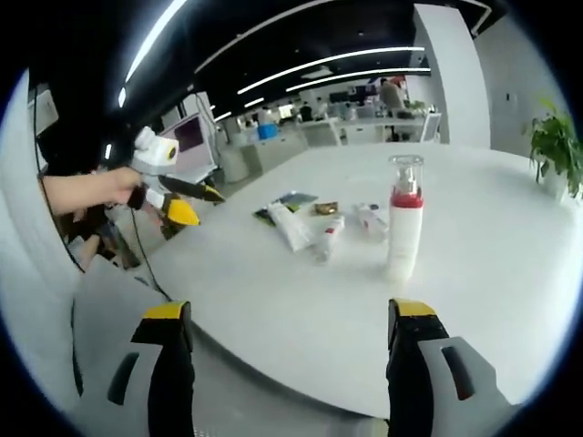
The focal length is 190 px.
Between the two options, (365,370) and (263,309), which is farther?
(263,309)

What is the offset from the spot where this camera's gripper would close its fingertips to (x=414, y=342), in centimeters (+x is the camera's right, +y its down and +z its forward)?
(4.2, -0.3, -7.1)

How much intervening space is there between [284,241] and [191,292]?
21.6cm

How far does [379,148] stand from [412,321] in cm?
98.6

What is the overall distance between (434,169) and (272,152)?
8.737 ft

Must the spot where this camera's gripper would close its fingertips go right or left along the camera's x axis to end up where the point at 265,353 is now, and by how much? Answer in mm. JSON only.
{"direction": "left", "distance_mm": 40}

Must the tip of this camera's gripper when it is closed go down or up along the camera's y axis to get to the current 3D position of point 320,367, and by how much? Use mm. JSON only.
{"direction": "down", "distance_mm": 107}

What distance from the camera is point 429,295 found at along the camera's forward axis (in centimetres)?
19.1

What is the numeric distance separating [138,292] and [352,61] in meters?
6.044

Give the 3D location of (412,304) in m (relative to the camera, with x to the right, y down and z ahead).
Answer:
(0.071, 0.050, 0.087)

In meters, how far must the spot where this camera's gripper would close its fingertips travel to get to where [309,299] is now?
0.142

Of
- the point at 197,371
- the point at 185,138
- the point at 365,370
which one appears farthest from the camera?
the point at 185,138

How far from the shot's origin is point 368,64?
3.661 metres

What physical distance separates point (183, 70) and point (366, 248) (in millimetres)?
713

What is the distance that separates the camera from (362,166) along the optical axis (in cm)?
68.5

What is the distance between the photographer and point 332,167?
74.3cm

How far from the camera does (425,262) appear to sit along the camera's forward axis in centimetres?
23.8

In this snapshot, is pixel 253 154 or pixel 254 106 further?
pixel 254 106

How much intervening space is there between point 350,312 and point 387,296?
5.6 centimetres

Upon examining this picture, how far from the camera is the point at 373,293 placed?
0.230 meters

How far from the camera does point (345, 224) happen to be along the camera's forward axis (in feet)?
1.279

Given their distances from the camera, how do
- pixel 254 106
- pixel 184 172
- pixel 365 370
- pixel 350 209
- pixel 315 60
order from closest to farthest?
1. pixel 365 370
2. pixel 350 209
3. pixel 184 172
4. pixel 315 60
5. pixel 254 106

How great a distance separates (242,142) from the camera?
10.890ft

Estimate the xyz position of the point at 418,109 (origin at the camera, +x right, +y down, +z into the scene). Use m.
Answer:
(3.499, -2.949, 3.705)

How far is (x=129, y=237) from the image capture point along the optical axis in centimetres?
135.9

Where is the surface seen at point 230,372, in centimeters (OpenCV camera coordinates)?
(-7.3, 19.1, 17.5)

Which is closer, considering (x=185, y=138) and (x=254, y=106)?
(x=185, y=138)
